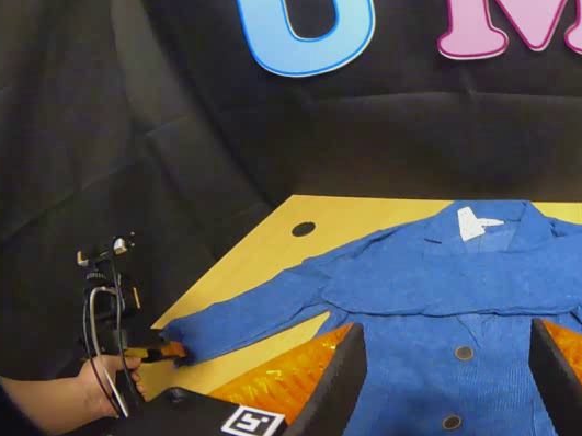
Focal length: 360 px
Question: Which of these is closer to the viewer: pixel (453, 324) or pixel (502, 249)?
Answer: Pixel (453, 324)

